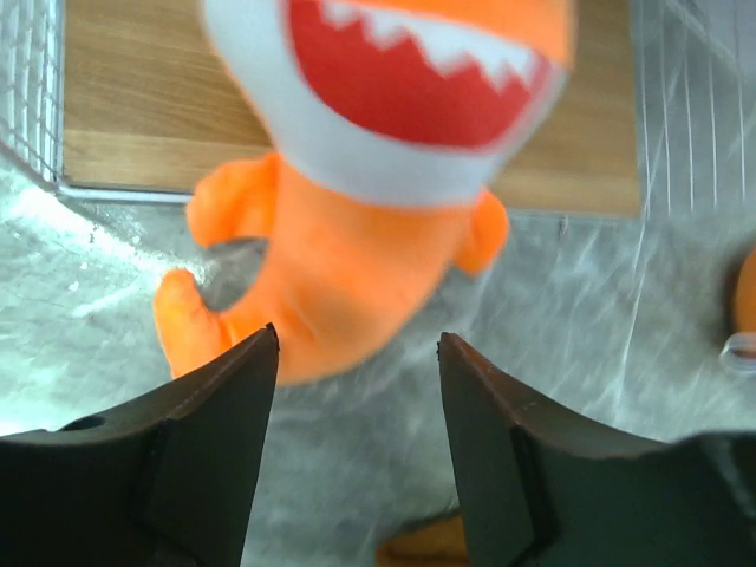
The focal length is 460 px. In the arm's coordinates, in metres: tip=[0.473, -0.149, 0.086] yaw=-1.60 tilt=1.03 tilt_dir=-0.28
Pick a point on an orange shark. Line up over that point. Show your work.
Orange shark: at (392, 105)
Spot straight below the gripper: (338, 340)
Offset right in the picture: about -0.004 m
Offset up in the picture: about 0.063 m
Picture right, in the arm's axes = (cos(yaw), sin(yaw)) = (cos(-1.60), sin(-1.60)) = (-0.029, -1.000)
Picture up, in the arm's axes = (-sin(yaw), cos(yaw)) = (1.000, -0.029)
Move = offset right * picture right + offset up * picture up = -0.004 * (-0.029, -1.000) + 0.063 * (1.000, -0.029) = (0.063, 0.002) m
New position = tip + move = (0.473, -0.149) + (0.063, 0.002) = (0.536, -0.147) m
Distance to move = sqrt(0.063^2 + 0.002^2) = 0.063 m
Already lined up (within 0.02 m)? 0.063 >= 0.02, so no
